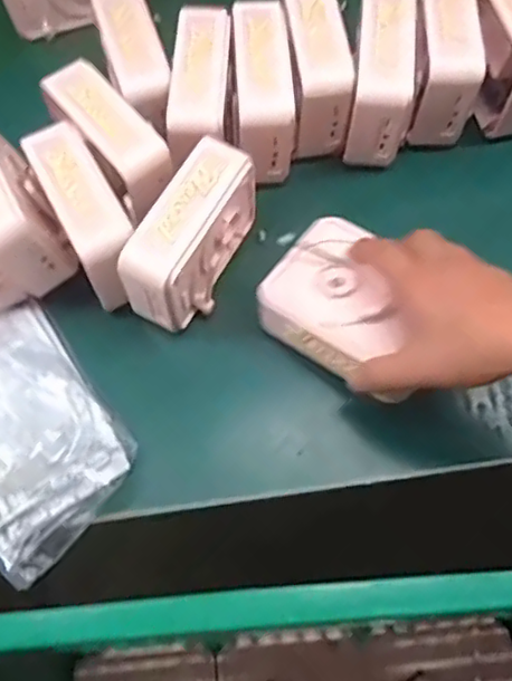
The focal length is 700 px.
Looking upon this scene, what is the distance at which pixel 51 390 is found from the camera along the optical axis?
44.6cm

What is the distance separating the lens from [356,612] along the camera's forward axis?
412 millimetres

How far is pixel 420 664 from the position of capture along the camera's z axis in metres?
0.611

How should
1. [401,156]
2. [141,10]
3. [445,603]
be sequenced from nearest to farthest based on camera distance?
[445,603], [141,10], [401,156]

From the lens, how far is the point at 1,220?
1.531 feet

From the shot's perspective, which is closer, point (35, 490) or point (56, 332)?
point (35, 490)

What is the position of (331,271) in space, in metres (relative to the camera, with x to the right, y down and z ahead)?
(0.055, -0.051, 0.514)

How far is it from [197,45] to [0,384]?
0.303 m

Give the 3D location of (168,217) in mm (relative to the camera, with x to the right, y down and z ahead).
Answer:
(-61, -85, 475)

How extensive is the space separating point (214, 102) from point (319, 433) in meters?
0.275

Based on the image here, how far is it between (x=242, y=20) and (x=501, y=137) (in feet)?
0.799

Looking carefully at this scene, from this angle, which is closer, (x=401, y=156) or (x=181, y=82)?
(x=181, y=82)

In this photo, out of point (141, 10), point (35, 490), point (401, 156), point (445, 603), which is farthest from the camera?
point (401, 156)

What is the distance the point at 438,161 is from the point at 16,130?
594 mm

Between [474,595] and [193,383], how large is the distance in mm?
263

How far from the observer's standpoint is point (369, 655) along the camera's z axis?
2.018ft

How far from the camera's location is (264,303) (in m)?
0.507

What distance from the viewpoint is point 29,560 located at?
48.9 cm

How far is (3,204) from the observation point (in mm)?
469

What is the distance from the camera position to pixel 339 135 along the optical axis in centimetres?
57.7

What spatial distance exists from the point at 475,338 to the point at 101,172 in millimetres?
283

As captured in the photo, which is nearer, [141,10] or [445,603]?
[445,603]

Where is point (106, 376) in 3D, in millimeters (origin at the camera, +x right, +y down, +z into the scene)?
(-122, 29, 566)
